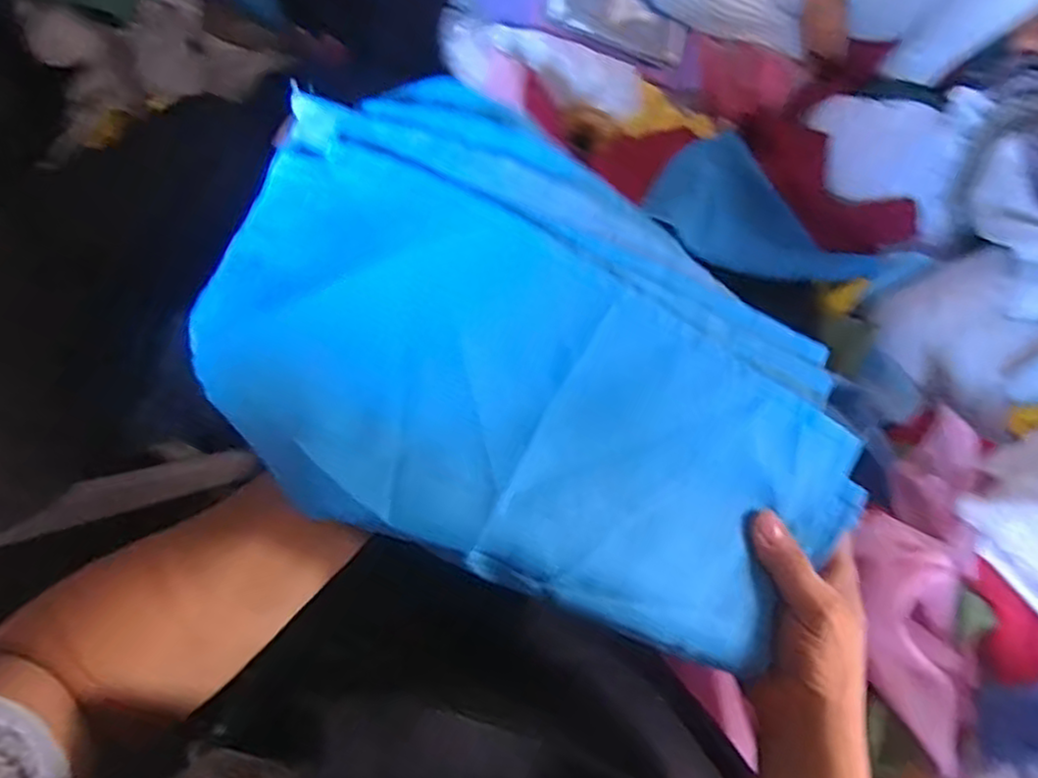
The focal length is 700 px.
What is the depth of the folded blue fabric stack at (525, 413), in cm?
36.3
